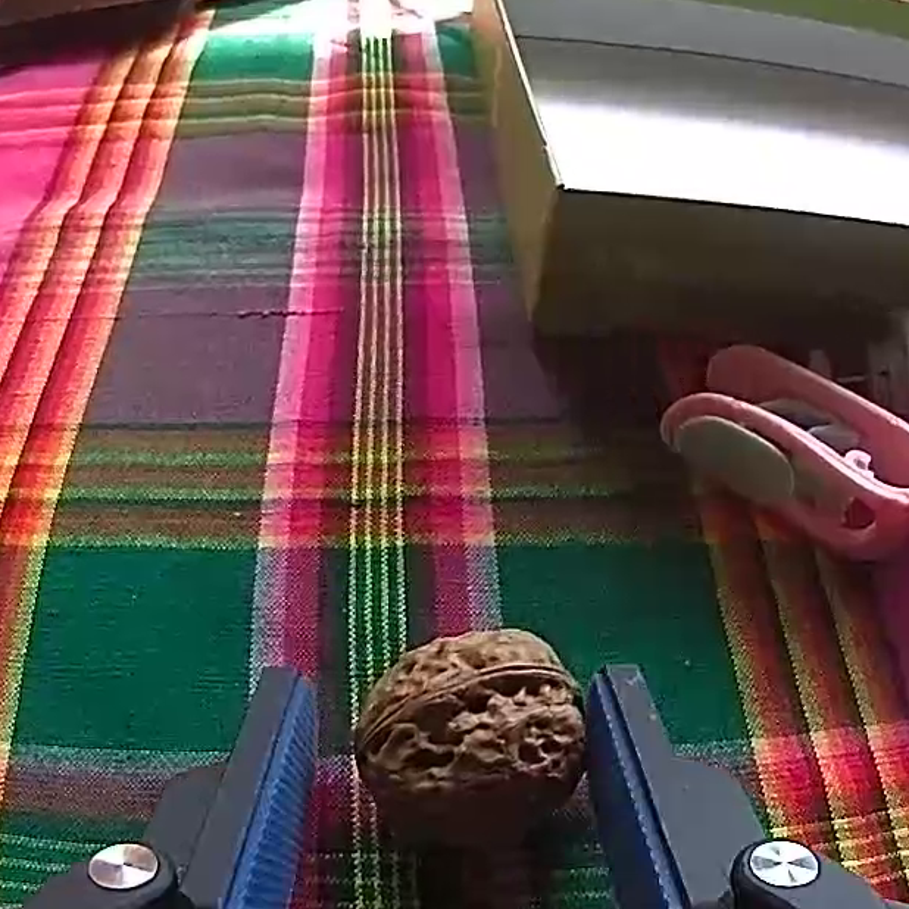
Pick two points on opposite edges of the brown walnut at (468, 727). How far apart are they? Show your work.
Physical span ≈ 2.8 cm
Edge pixels: (457, 635), (483, 848)
Span in pixels = √((483 − 457)² + (848 − 635)²) = 215 px
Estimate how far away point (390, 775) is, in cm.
10.6
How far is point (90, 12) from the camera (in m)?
0.25
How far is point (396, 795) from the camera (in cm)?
10.6
